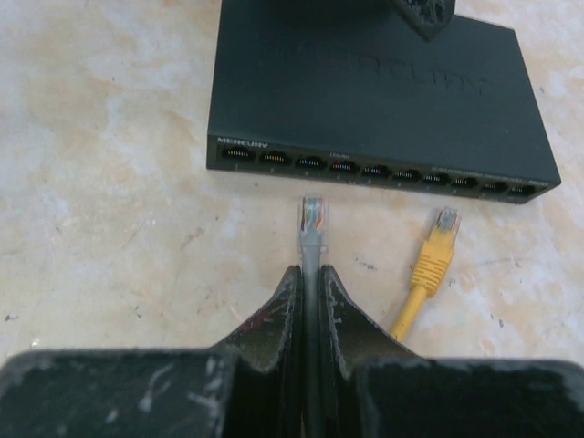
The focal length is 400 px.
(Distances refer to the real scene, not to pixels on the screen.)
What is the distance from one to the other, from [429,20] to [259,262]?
107mm

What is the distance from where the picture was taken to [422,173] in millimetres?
161

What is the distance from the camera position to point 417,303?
149 millimetres

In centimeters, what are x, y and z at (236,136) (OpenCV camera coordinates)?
(-2.0, -3.0, 14.5)

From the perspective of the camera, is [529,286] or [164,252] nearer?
[164,252]

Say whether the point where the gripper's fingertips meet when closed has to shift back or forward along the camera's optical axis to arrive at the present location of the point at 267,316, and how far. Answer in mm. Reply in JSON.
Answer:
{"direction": "back", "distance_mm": 52}

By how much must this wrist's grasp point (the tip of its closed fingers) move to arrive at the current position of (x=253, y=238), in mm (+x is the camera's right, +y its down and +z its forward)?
(-24, -14, 8)

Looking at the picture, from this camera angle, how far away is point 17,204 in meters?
0.14

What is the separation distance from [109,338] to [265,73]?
11.2 cm

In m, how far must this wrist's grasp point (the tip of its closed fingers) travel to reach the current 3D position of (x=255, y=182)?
0.05

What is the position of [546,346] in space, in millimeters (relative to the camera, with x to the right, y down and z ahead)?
(113, 57, 164)

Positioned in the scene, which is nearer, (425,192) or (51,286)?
(51,286)

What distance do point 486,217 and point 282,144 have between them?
4.29 inches

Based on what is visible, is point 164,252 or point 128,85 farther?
point 128,85

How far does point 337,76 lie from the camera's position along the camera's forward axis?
0.17 m

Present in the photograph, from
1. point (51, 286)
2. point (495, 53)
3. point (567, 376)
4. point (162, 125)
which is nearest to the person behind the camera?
point (567, 376)

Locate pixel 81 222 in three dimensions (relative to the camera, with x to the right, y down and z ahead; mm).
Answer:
(-75, 1, 146)

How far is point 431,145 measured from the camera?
0.535 ft

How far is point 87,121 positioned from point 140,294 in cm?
7.4

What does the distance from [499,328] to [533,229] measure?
5.9 centimetres

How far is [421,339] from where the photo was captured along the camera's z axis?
0.15 meters

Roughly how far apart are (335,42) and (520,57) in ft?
0.35

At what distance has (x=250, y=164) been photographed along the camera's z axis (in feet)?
0.53

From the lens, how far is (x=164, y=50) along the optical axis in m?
0.18

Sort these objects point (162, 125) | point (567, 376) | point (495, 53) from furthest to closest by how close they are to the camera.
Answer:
point (495, 53)
point (162, 125)
point (567, 376)

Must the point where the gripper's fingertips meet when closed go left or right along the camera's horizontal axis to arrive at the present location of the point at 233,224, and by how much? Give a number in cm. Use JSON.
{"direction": "left", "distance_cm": 3.1}

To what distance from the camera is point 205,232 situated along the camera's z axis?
15.4 cm
